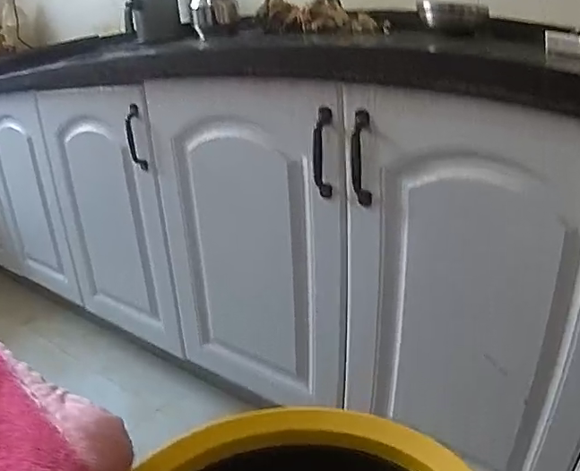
### Does the camera see pixel <47, 442> at a greater distance than pixel <478, 405>? Yes or no?
no

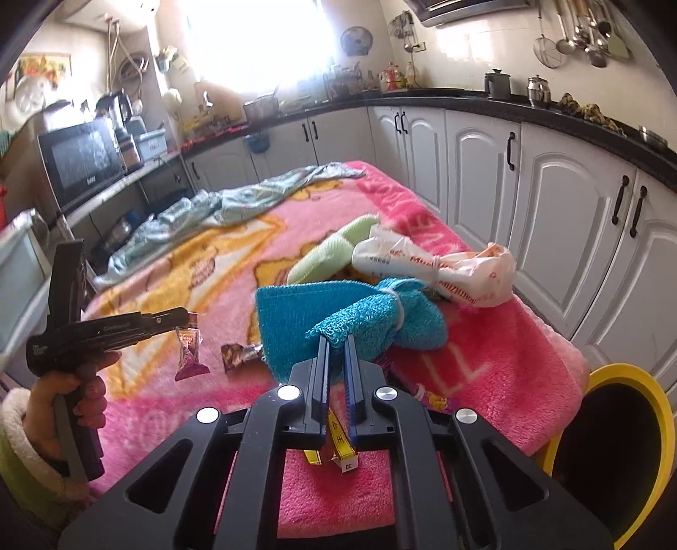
### Does the camera see pixel <240, 267> at a greater distance than pixel <320, 89>? Yes or no?
no

